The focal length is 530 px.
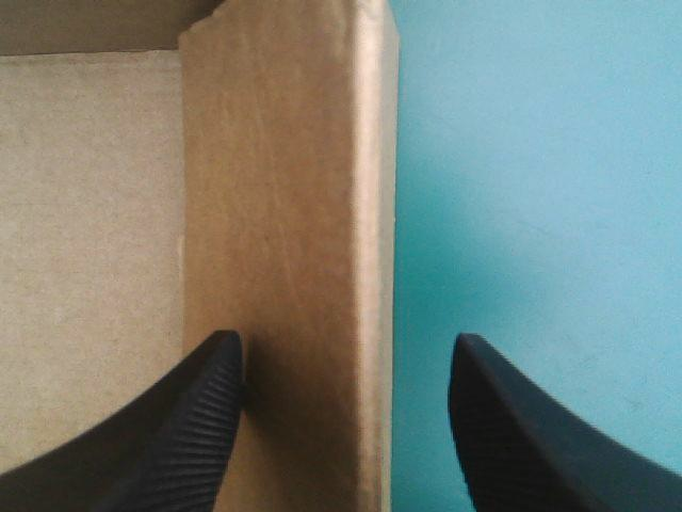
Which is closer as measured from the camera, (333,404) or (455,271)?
(333,404)

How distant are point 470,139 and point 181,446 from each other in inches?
5.19

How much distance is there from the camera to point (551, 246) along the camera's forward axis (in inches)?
6.92

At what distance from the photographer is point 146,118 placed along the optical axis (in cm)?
18.8

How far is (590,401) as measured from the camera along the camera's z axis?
0.179m

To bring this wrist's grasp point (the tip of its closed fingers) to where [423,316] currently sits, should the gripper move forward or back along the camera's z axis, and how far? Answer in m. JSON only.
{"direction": "forward", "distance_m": 0.062}

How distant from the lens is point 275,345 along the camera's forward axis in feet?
0.400

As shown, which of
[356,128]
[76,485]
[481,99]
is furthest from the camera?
[481,99]

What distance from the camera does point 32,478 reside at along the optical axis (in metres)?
0.064

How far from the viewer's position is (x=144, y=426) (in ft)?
0.260

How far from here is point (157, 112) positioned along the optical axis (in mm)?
187

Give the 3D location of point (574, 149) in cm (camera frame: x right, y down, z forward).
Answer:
(7.6, -2.6, 17.2)

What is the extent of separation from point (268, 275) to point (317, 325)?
0.070 ft

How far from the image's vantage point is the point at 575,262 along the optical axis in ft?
0.575

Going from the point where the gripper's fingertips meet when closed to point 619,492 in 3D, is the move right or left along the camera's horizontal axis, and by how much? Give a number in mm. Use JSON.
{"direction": "right", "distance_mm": 32}

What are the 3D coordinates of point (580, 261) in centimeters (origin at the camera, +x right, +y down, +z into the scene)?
(7.9, 1.0, 17.5)

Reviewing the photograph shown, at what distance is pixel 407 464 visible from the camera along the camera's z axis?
19.0cm

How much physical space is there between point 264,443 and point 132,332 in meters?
0.092

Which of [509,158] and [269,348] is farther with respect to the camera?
[509,158]

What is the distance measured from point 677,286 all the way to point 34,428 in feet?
0.781

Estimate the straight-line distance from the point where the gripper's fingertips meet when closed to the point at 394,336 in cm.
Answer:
6.7

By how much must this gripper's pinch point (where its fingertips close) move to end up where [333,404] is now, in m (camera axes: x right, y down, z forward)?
(-0.003, 0.003, -0.017)

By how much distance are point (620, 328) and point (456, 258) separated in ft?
0.189

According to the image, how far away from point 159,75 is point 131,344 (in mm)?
99

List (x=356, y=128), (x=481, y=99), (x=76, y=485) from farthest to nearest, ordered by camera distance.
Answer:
1. (x=481, y=99)
2. (x=356, y=128)
3. (x=76, y=485)

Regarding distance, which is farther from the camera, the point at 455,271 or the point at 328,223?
the point at 455,271

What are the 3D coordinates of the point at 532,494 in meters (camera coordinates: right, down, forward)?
(0.027, 0.038, 0.076)
